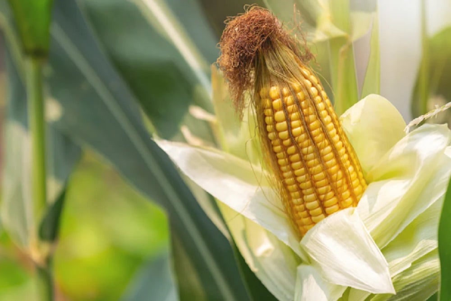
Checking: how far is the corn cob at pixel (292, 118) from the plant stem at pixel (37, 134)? 36.4 cm
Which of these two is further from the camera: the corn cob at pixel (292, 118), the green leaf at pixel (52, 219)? The green leaf
